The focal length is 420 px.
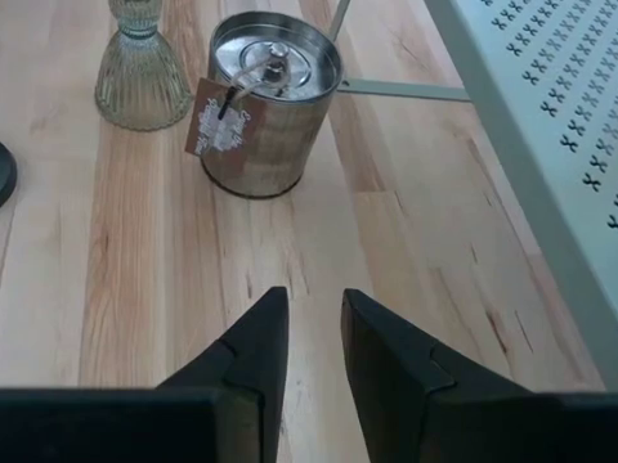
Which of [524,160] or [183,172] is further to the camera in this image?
[183,172]

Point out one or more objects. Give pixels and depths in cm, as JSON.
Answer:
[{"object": "silvery jar", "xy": [264, 104], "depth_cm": 21.4}, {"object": "ribbed grey-olive holder", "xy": [142, 71], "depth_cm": 27.2}]

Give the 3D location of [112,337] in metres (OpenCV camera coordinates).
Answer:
(-0.106, 0.057, 0.217)

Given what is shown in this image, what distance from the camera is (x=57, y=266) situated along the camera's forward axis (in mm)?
227

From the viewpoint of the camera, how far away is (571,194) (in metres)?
0.13

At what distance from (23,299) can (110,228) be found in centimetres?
6.1

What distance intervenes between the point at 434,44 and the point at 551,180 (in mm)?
360

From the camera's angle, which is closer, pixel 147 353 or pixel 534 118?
pixel 534 118

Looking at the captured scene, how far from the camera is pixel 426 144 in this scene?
1.183ft

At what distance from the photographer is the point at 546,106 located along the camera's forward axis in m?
0.16

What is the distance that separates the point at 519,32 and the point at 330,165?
0.532ft

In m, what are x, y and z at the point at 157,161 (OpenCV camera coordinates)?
(-0.105, -0.048, 0.281)

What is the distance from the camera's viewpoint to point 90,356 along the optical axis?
20.9 cm

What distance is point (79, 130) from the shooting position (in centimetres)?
27.6

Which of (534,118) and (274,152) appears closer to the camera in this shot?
(534,118)

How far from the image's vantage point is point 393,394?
70 millimetres

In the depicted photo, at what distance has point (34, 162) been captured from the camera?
0.838 feet

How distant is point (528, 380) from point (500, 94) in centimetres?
19.8
